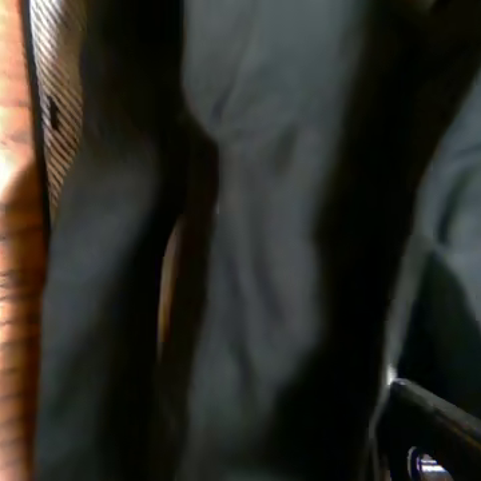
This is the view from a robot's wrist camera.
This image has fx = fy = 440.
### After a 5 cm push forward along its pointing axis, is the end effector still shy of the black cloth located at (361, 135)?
Yes

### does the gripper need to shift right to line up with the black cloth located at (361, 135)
Yes

